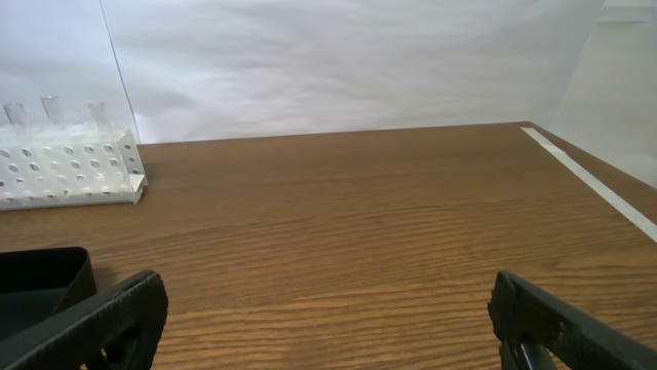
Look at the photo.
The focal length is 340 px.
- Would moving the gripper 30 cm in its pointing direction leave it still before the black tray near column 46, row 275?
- no
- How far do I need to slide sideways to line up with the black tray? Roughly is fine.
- 27 cm to the left
